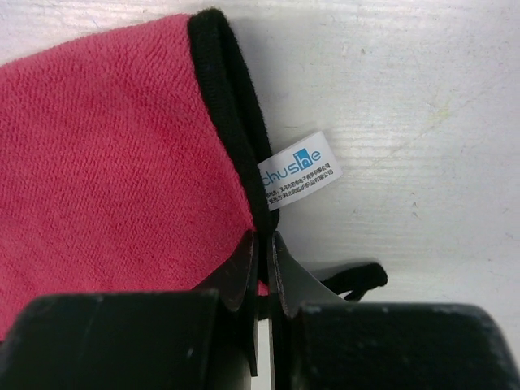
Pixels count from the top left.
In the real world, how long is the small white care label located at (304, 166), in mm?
The overall length of the small white care label located at (304, 166) works out to 30 mm.
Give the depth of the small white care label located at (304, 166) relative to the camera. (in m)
The small white care label located at (304, 166) lies at roughly 0.130 m from the camera.
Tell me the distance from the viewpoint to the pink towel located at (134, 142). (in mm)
The pink towel located at (134, 142) lies at roughly 132 mm from the camera.
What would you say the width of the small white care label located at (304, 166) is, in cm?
The small white care label located at (304, 166) measures 2.1 cm across.
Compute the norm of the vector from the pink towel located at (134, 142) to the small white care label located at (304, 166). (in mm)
distance from the pink towel located at (134, 142) to the small white care label located at (304, 166) is roughly 71 mm
